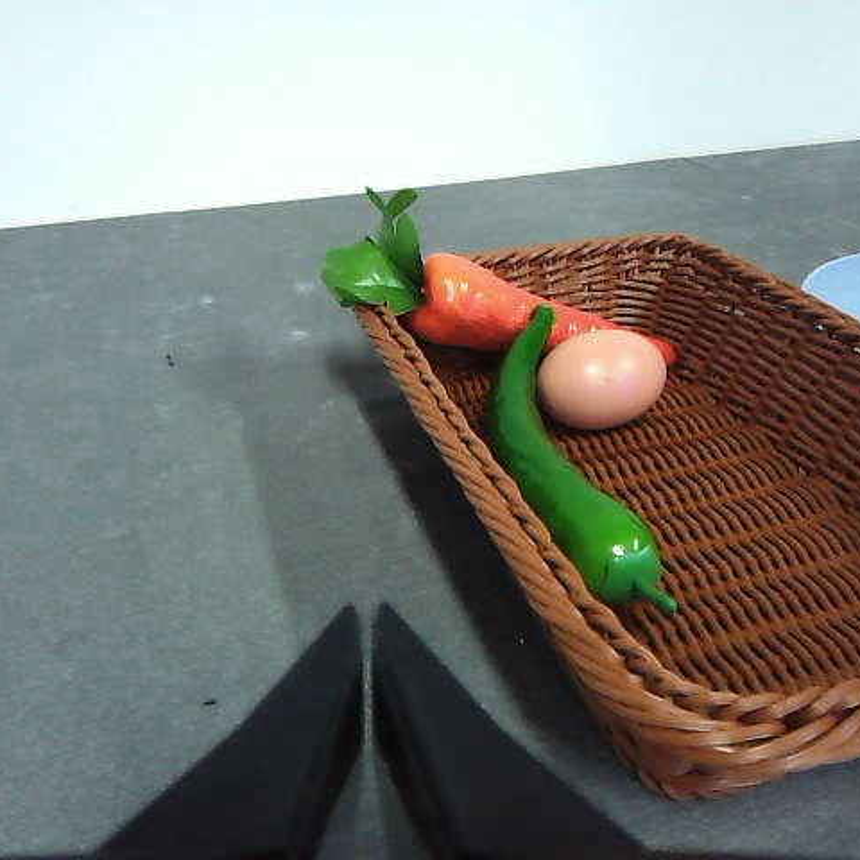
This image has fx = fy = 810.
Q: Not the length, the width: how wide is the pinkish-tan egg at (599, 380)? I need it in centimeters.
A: 5.4 centimeters.
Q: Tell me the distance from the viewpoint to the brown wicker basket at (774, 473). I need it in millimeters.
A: 346 millimeters.
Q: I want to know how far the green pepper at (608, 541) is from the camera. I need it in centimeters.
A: 25.8 centimeters.
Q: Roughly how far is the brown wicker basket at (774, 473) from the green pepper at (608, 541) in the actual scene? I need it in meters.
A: 0.132 meters.
